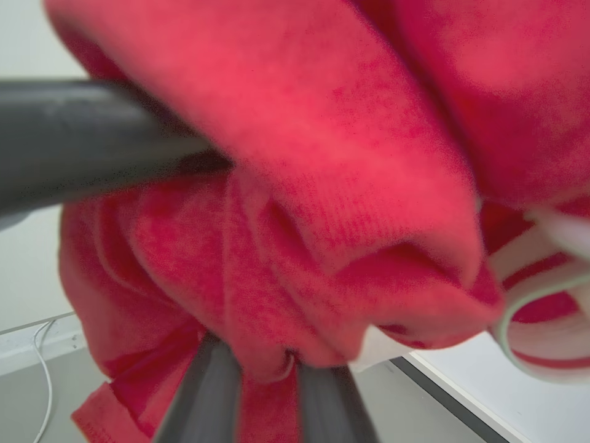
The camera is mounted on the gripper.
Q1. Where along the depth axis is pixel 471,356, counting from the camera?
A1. 63.4 cm.

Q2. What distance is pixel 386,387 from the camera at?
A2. 68.6 cm.

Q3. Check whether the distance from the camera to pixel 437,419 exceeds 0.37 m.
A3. Yes.

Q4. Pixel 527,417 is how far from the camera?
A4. 56.4 cm.

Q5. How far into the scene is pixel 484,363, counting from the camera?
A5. 62.5 cm.

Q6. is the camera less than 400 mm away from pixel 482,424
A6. No.

